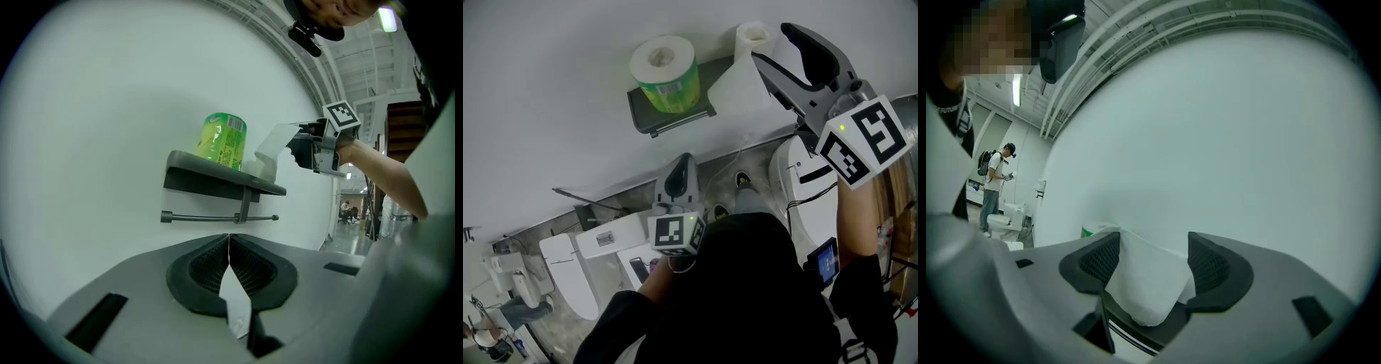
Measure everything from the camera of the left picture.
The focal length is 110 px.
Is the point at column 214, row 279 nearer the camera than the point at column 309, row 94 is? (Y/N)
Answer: Y.
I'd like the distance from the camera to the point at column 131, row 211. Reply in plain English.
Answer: The camera is 155 millimetres from the point at column 131, row 211.
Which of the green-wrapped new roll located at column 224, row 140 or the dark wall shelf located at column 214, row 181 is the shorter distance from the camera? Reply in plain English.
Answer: I'd say the green-wrapped new roll.
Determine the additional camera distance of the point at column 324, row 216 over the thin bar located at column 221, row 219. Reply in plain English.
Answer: I'd say 933 millimetres.
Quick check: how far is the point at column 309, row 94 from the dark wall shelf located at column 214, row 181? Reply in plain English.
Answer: It comes to 2053 millimetres.
